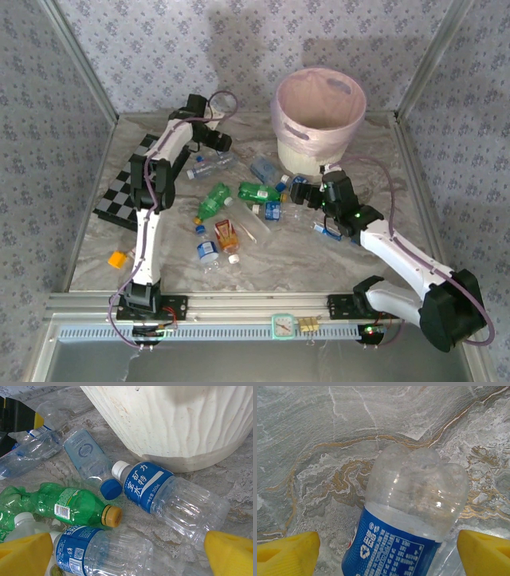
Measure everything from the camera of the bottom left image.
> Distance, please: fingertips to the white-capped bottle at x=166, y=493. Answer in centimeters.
~9.9 cm
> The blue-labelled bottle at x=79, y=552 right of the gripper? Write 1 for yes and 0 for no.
0
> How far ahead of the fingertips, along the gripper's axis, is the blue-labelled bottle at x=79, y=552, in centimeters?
~6.3 cm
